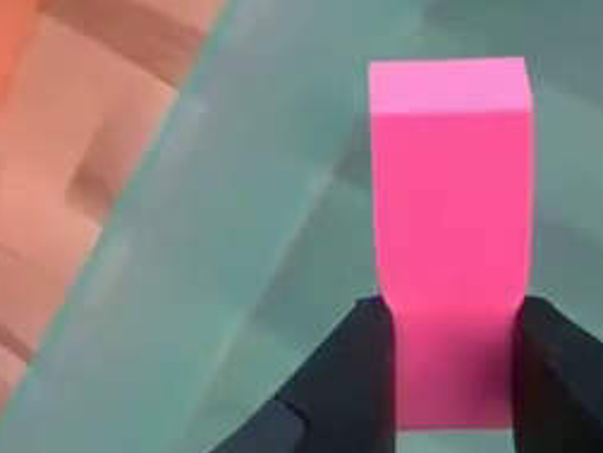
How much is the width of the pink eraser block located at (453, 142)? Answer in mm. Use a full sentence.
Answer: The real-world width of the pink eraser block located at (453, 142) is close to 19 millimeters.
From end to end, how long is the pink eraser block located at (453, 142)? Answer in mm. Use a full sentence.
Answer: The true length of the pink eraser block located at (453, 142), not its pixel size, is 48 millimeters.
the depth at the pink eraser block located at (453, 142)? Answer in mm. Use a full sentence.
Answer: Seen from the camera, the pink eraser block located at (453, 142) lies at a depth of 92 millimeters.
